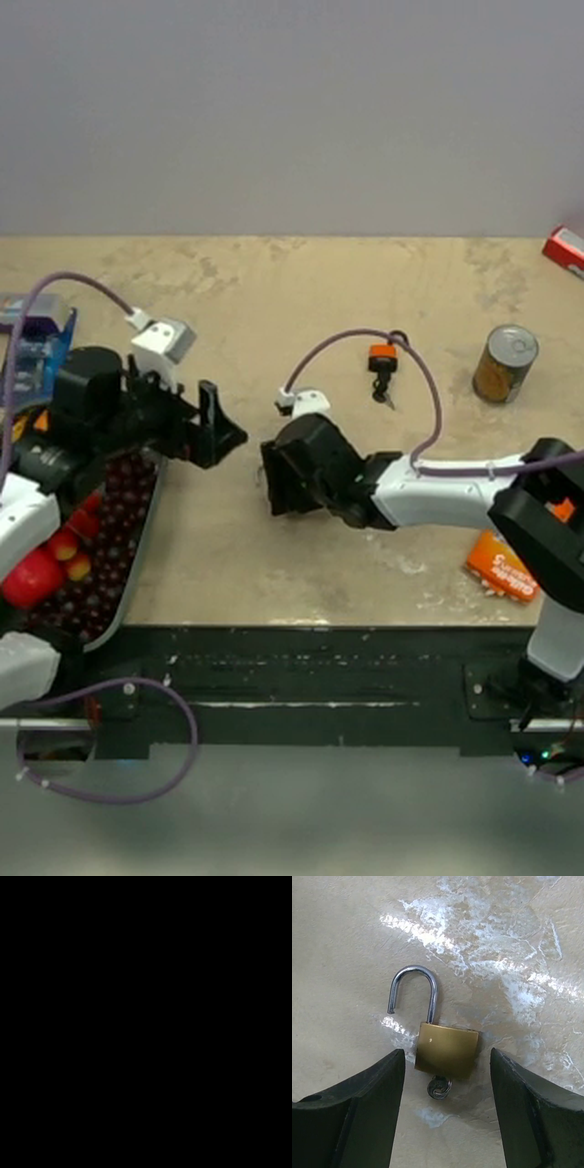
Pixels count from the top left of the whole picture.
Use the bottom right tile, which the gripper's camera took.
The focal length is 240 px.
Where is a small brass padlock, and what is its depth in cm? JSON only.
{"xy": [447, 1052], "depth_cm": 15.0}
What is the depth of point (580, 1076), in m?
0.146
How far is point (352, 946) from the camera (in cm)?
16.2
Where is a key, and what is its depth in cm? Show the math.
Pixel: (439, 1089)
Edges: (428, 1084), (449, 1091)
Size in the image = √((449 − 428)² + (1091 − 1084)²) = 22 px
Actual size ≈ 1.5 cm
Distance = focal length × actual size / size in the image = 240 × 1.5 / 22 = 16.4 cm
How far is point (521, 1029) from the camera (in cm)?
14.9
